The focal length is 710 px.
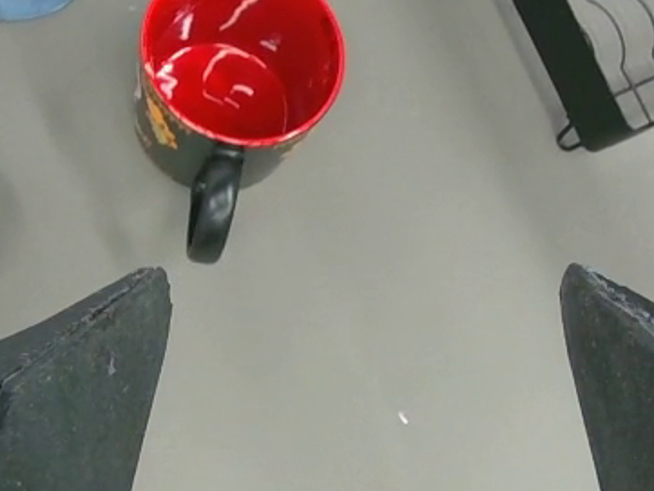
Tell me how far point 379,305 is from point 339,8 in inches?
8.34

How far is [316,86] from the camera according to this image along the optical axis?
0.39 m

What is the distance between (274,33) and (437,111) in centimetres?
14.8

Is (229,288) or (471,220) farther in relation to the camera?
(471,220)

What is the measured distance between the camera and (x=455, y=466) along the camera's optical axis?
0.47m

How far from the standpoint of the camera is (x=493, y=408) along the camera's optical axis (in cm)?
48.1

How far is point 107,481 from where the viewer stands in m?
0.12

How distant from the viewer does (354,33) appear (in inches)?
19.52

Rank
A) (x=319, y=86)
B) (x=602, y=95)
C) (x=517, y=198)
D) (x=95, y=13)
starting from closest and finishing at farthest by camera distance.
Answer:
(x=319, y=86), (x=95, y=13), (x=602, y=95), (x=517, y=198)

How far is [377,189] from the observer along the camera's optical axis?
1.581 feet

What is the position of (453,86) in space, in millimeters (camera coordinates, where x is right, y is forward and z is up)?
(94, 513, 118)

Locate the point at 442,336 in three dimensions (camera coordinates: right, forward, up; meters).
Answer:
(0.078, 0.479, -0.060)

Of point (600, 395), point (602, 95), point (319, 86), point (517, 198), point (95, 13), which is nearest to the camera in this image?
point (600, 395)

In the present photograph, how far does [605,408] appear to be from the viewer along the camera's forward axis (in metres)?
0.12

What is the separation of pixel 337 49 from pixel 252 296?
164mm

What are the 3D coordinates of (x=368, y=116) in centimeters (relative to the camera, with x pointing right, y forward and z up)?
(2.9, 48.9, 9.0)

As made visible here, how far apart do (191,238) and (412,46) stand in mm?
242

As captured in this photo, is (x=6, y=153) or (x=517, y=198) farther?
(x=517, y=198)

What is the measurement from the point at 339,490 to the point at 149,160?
23.4 centimetres

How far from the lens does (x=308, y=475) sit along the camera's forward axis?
0.44 m

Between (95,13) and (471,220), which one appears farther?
(471,220)

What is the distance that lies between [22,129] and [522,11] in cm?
35.7

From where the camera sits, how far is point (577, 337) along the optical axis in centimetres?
13.9
